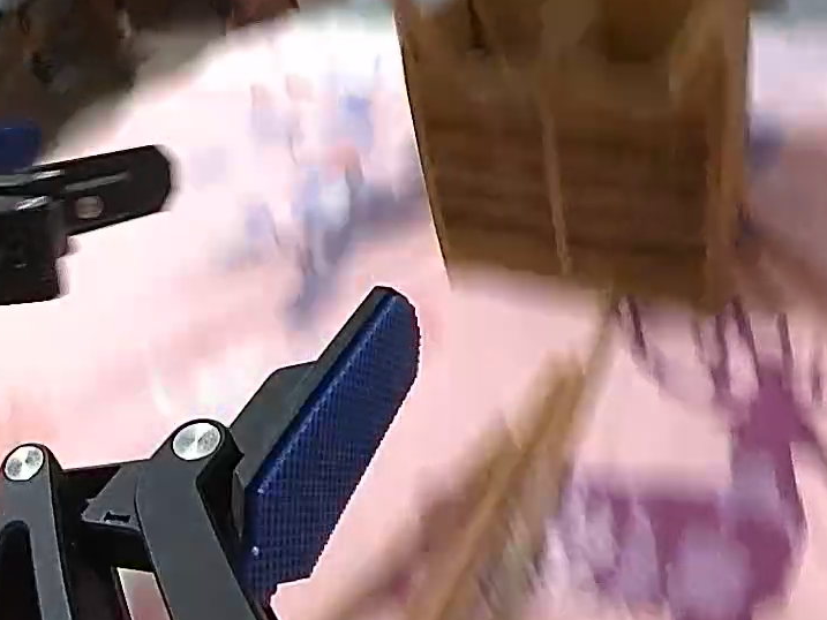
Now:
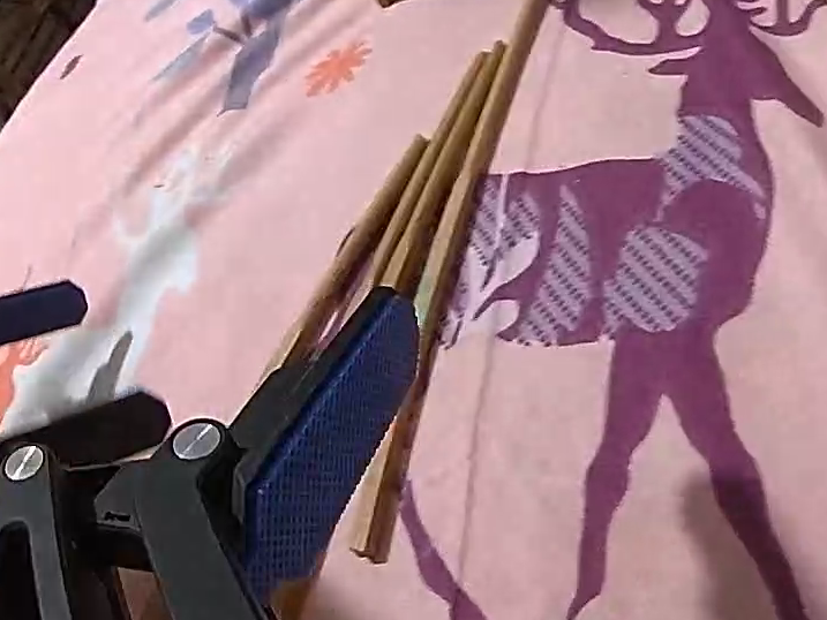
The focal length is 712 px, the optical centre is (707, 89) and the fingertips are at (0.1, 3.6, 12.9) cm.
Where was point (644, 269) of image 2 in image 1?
[702, 573]
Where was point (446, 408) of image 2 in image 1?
out of view
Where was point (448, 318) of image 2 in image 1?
[532, 583]
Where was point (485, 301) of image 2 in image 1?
[566, 577]
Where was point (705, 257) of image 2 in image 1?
[750, 569]
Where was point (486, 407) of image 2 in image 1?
out of view
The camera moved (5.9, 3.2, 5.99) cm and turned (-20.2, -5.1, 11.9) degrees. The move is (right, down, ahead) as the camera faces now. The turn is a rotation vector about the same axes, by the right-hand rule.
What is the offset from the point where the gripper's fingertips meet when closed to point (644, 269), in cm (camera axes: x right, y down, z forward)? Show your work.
In image 1: (702, 573)
Lens distortion: too large to triangulate
Estimated depth ≈ 17.5 cm
Right of the camera = (x − centre x) × depth / focal length = (644 − 707) × 17.5 / 712 = -1.5 cm
Down from the camera = (y − centre y) × depth / focal length = (269 − 89) × 17.5 / 712 = 4.4 cm
Offset = (right, down, depth) − fingertips = (-1.5, 4.4, 17.5) − (0.1, 3.6, 12.9) = (-1.6, 0.8, 4.6) cm
Is that point where the fingertips would close? no
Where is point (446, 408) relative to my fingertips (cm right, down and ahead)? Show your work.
In image 1: out of view, so can't triangulate
Estimated depth ≈ 15.9 cm
Right of the camera ≈ -6.6 cm
Down from the camera ≈ 8.1 cm
Offset = (right, down, depth) − fingertips = (-6.6, 8.1, 15.9) − (0.1, 3.6, 12.9) = (-6.7, 4.5, 3.0) cm
Is that point where the fingertips would close? no
